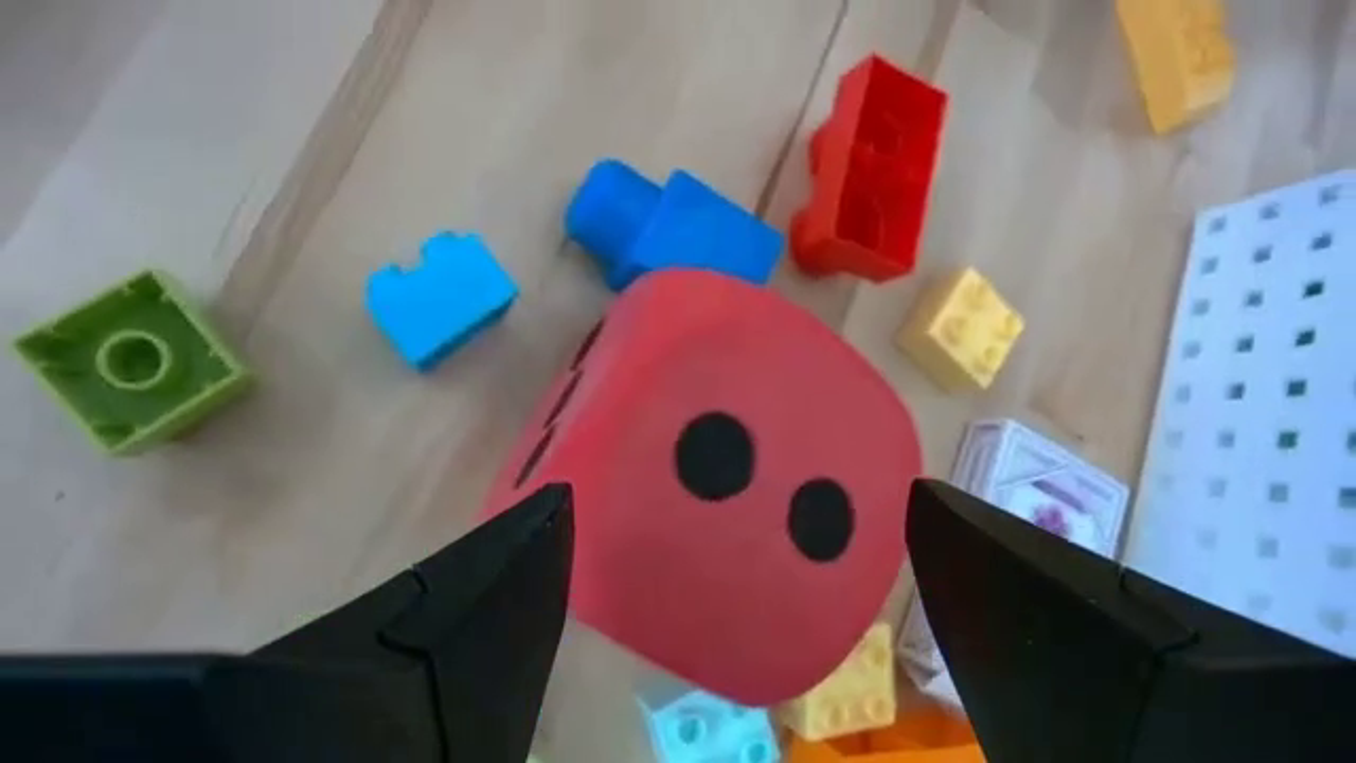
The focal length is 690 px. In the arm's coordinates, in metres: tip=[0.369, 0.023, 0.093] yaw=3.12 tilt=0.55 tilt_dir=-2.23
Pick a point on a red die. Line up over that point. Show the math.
Red die: at (732, 509)
Spot straight below the gripper: (688, 496)
Offset right in the image ≈ 0.009 m
Offset up in the image ≈ -0.003 m
Image right, in the arm's axes = (cos(yaw), sin(yaw)) = (cos(3.12), sin(3.12)) = (-1.000, 0.022)
Image up, in the arm's axes = (-sin(yaw), cos(yaw)) = (-0.022, -1.000)
Move = offset right · image right + offset up · image up = 0.009 · (-1.000, 0.022) + (-0.003) · (-0.022, -1.000) = (-0.009, 0.003) m
New position = tip + move = (0.369, 0.023) + (-0.009, 0.003) = (0.360, 0.026) m
Distance to move = √((-0.009)² + 0.003²) = 0.009 m
Already lined up (within 0.02 m)? 0.009 < 0.02, so yes
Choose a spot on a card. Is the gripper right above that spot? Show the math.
Card: at (1039, 492)
Spot straight below the gripper: (688, 496)
Offset right in the image ≈ 0.157 m
Offset up in the image ≈ -0.008 m
Image right, in the arm's axes = (cos(yaw), sin(yaw)) = (cos(3.12), sin(3.12)) = (-1.000, 0.022)
Image up, in the arm's axes = (-sin(yaw), cos(yaw)) = (-0.022, -1.000)
Move = offset right · image right + offset up · image up = 0.157 · (-1.000, 0.022) + (-0.008) · (-0.022, -1.000) = (-0.157, 0.011) m
New position = tip + move = (0.369, 0.023) + (-0.157, 0.011) = (0.212, 0.034) m
Distance to move = √((-0.157)² + 0.011²) = 0.157 m
Lined up (within 0.02 m)? 0.157 ≥ 0.02, so no
